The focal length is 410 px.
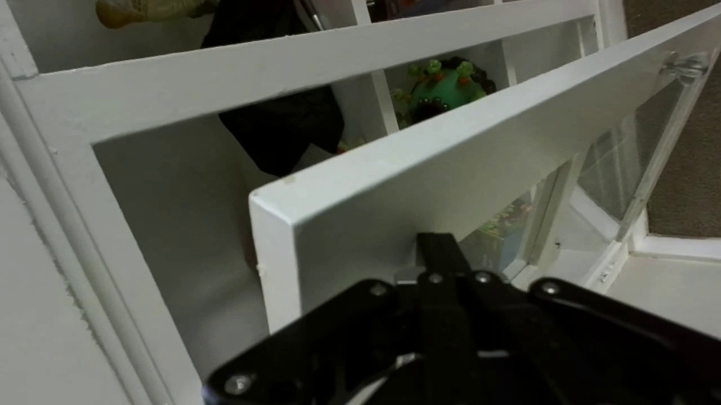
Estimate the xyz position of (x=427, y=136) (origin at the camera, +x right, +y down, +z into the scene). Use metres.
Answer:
(0.027, -0.028, 0.171)

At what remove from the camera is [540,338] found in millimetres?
92

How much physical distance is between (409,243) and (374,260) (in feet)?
0.07

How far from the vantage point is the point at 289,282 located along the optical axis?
13.6cm

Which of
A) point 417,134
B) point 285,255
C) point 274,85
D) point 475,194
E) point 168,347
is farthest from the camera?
point 274,85

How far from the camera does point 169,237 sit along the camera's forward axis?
687 mm

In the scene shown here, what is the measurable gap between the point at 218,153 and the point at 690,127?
2.991 ft

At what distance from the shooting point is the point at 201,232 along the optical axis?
0.72m

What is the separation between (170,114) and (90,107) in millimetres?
46

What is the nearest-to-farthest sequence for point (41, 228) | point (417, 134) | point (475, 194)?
point (417, 134) < point (475, 194) < point (41, 228)

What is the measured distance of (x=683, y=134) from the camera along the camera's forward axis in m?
0.83

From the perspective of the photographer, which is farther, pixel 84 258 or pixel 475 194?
pixel 84 258

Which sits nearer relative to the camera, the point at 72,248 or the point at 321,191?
the point at 321,191

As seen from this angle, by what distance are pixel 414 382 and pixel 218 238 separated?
707 mm

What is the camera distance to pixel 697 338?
0.322 ft

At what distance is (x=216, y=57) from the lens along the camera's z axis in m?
0.30

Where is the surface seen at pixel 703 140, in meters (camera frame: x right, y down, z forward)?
(0.668, -0.128, 0.815)

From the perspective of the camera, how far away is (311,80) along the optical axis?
1.179 feet

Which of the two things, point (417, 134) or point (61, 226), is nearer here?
point (417, 134)

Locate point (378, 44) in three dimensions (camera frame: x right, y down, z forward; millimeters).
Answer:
(15, -160, 412)

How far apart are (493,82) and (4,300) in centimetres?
63.0

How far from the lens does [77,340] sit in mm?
229

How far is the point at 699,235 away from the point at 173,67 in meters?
1.04
